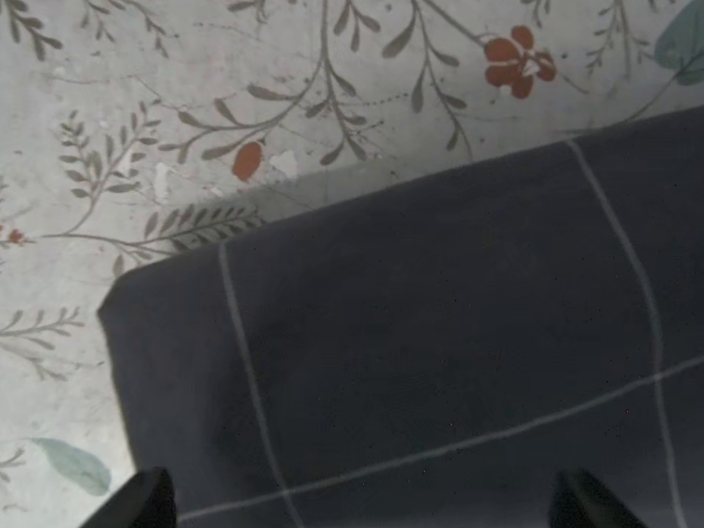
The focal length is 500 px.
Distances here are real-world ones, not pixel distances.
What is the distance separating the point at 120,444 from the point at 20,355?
3.9cm

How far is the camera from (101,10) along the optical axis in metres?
0.141

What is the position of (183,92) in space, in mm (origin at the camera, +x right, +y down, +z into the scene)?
(-48, -47, 142)

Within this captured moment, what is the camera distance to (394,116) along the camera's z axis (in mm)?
138

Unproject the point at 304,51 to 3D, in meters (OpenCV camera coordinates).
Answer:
(-0.013, -0.057, 0.138)

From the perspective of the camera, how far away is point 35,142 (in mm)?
147

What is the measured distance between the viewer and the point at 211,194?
14.5 cm

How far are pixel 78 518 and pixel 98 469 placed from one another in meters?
0.016

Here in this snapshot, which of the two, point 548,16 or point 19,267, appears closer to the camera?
point 548,16

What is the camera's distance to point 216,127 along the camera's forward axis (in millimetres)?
142

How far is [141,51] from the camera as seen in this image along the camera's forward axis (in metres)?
0.142

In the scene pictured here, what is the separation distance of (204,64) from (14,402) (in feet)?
0.361

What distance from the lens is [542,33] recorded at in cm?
13.2

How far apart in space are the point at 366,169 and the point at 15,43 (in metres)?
0.108

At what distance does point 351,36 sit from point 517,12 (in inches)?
1.85

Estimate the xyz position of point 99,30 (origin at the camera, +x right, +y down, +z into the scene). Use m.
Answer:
(-0.073, -0.064, 0.142)

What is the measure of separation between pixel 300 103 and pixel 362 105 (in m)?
0.018

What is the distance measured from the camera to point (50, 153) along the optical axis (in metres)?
0.147

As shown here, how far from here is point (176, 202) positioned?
0.479 ft
